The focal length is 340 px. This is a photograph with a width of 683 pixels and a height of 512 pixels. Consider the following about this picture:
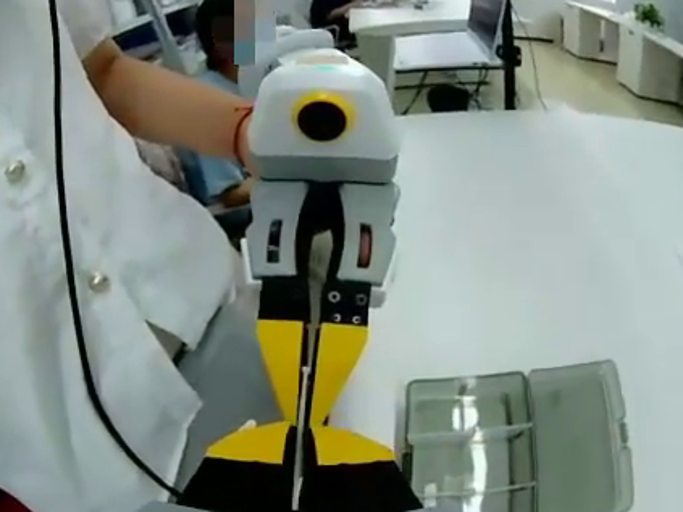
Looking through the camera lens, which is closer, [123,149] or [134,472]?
[134,472]

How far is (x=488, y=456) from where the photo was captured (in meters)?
0.265

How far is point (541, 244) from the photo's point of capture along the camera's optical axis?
0.423m

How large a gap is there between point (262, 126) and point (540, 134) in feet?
2.235

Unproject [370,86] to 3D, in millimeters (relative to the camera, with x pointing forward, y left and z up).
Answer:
(137, -14, 74)

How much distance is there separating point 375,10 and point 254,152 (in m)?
2.862

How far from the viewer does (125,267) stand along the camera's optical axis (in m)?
0.176

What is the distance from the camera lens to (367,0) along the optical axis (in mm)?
2522

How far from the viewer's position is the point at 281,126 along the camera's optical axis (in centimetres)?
15.1

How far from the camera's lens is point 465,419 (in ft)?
0.971

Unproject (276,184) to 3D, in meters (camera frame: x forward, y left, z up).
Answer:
(0.181, 0.035, 0.039)

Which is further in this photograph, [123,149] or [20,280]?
[123,149]

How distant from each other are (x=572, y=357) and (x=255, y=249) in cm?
35.7

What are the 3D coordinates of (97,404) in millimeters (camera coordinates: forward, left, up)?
(144, 136, -84)

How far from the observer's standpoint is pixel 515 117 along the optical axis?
0.670 metres

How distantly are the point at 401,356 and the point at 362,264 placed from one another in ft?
0.753

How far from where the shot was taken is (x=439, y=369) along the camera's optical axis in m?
0.340

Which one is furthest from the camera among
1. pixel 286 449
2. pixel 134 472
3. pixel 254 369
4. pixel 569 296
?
pixel 569 296

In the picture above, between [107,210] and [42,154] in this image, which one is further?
[107,210]

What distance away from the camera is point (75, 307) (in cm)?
14.0

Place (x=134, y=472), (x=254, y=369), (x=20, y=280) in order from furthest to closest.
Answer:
(x=254, y=369)
(x=134, y=472)
(x=20, y=280)

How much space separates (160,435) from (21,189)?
178 mm

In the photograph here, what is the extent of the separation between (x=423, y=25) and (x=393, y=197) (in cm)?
214.9
